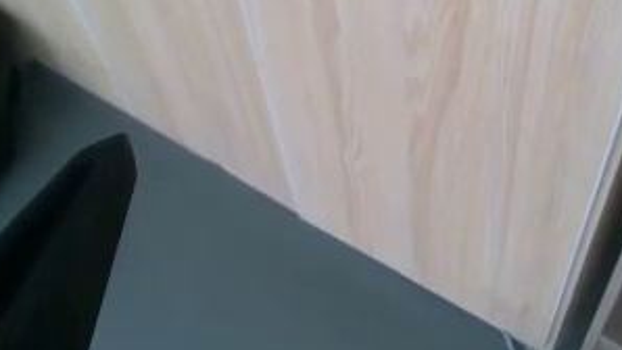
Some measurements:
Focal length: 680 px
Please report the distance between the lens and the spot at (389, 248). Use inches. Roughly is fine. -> It's about 40 inches away.
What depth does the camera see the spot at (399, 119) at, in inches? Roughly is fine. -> That's 30 inches.
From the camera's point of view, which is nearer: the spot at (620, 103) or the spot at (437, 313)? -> That would be the spot at (620, 103).
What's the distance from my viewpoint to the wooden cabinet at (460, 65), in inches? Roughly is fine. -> Depth: 25 inches.
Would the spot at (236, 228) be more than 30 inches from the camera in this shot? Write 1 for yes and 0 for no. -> 1
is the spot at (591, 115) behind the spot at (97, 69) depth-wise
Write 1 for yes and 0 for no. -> 0
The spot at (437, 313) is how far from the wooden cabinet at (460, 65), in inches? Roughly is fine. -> I'd say 23 inches.
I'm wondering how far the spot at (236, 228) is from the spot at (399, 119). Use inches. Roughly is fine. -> About 22 inches apart.
